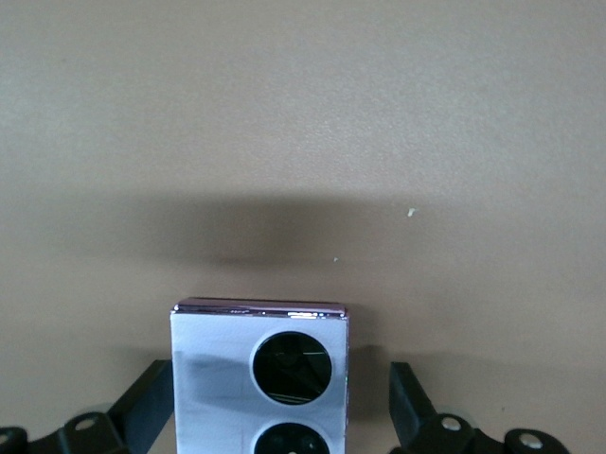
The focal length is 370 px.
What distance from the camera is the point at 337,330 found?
0.485 ft

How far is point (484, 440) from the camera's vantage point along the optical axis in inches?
4.03

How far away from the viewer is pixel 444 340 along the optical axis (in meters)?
0.160

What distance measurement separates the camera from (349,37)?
0.145 m

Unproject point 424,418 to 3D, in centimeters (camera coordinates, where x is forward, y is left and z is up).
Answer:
(11.1, -3.6, -5.7)

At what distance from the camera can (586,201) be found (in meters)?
0.147

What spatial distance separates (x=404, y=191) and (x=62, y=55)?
15.6 cm

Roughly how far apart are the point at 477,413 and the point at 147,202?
174 millimetres

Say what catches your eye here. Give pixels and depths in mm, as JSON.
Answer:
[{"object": "lilac phone", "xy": [260, 374], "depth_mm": 151}]

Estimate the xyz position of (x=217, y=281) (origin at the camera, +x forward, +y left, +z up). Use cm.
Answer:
(16.4, 4.0, -2.2)

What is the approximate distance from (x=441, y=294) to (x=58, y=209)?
17.4 centimetres

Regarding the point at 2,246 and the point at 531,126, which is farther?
the point at 2,246

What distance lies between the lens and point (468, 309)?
157mm

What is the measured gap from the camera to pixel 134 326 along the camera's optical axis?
0.556 ft

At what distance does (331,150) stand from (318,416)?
0.362 ft

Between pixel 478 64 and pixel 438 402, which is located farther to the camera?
pixel 438 402

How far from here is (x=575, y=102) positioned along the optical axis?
143 millimetres
